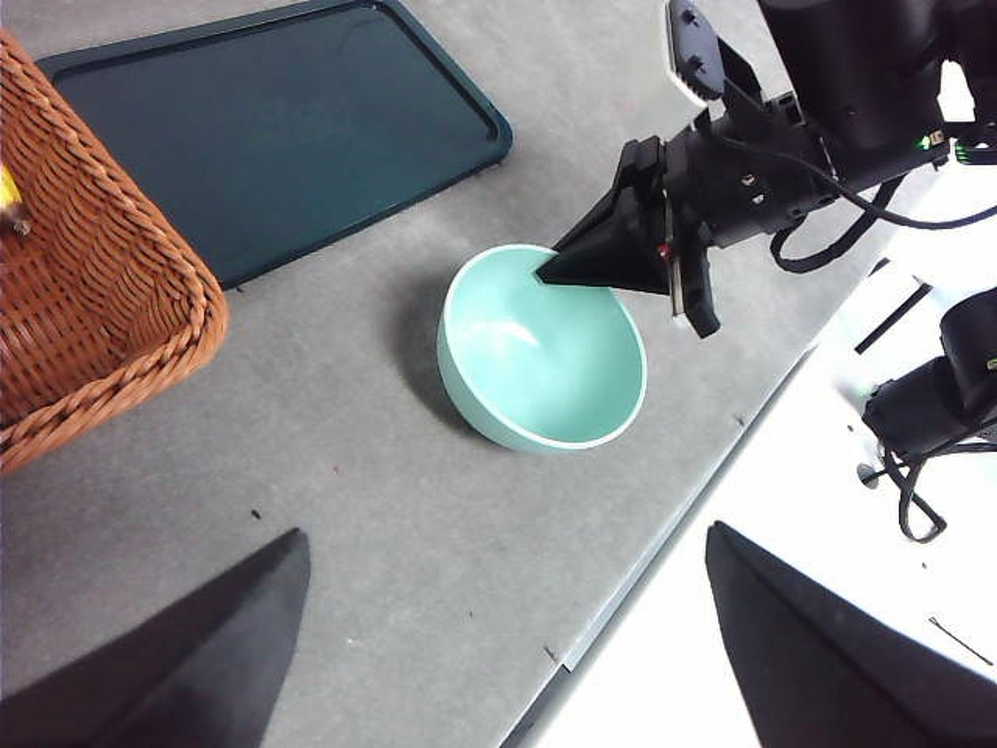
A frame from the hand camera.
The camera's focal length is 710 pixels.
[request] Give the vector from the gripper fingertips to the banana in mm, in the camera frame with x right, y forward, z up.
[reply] (-212, 176, 101)
